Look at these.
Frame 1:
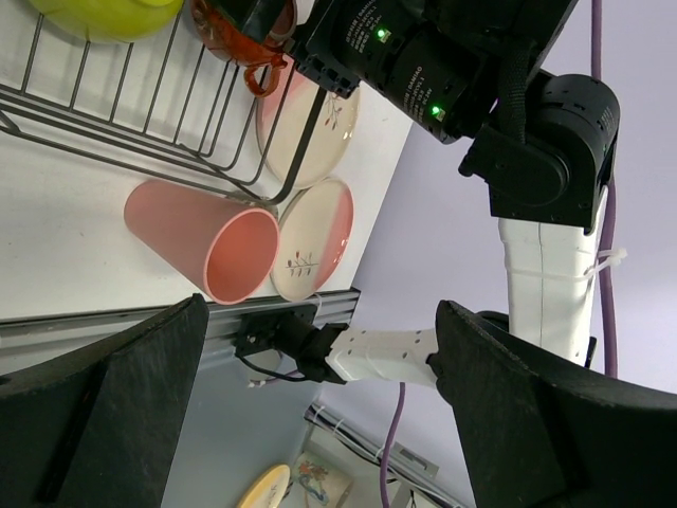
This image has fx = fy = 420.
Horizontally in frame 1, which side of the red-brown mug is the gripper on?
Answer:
right
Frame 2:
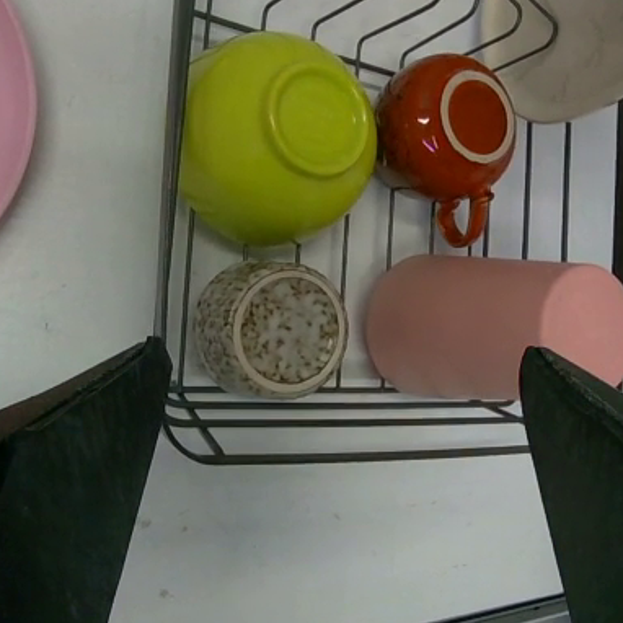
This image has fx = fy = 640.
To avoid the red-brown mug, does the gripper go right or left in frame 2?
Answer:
left
